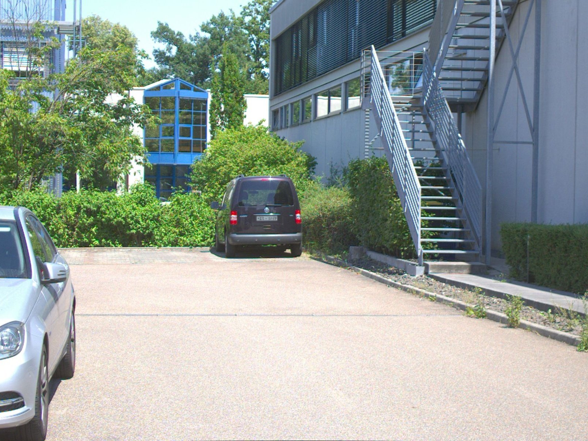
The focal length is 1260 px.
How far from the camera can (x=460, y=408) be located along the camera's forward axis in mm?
9359

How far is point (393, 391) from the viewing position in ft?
33.1

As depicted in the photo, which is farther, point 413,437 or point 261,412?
point 261,412

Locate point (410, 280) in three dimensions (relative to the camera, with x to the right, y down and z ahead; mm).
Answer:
(1990, 1025, 21544)

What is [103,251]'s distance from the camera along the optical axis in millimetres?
30565

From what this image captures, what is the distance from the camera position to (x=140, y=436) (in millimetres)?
8054

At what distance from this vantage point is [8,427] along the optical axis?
23.2 feet

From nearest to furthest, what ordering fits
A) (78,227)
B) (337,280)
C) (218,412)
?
(218,412)
(337,280)
(78,227)

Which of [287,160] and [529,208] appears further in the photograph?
[287,160]

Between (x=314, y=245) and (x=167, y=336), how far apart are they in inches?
701

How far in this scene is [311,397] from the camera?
9.69 m

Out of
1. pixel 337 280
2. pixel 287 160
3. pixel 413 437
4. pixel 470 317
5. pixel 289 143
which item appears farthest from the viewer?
pixel 289 143

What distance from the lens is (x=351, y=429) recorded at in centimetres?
846

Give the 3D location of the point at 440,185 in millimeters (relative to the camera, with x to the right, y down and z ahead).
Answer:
(3097, -749, 26705)

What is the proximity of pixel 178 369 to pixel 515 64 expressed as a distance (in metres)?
14.8

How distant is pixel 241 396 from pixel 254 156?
98.7ft

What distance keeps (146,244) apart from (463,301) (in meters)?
16.0

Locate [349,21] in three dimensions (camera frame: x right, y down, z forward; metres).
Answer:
(1.86, -6.64, 42.24)

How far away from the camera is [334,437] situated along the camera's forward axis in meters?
8.15

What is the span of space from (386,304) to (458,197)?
9.19 metres

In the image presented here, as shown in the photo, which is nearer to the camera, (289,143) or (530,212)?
(530,212)

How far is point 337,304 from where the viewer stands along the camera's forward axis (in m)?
18.0

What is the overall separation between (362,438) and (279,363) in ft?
11.9
